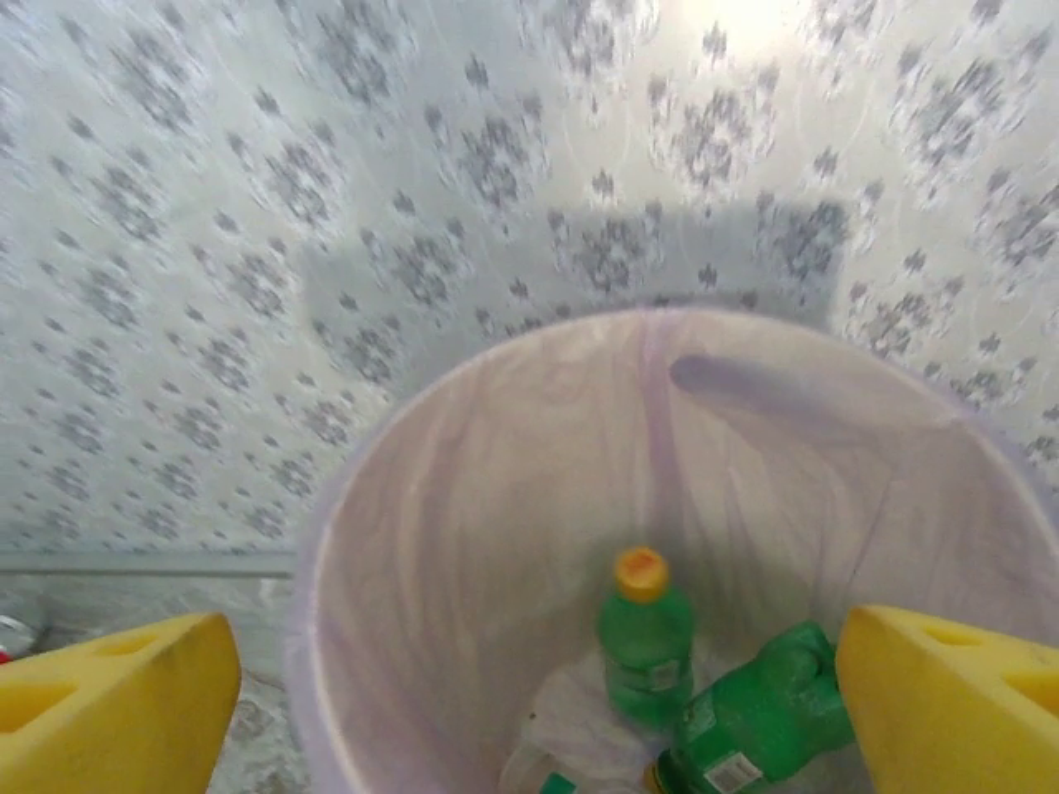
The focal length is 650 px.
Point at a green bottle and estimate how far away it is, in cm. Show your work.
Location: (646, 627)
Edges: (599, 639), (692, 639)
Span in the image = 692 − 599 = 93 px
Actual span ≈ 5.6 cm
Depth = focal length × actual span ÷ span in the image = 650 × 5.6 ÷ 93 = 39.1 cm
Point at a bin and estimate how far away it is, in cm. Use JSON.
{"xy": [803, 478], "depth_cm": 34.4}
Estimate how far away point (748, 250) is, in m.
0.374
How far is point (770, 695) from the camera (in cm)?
35.3
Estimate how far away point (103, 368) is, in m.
0.495
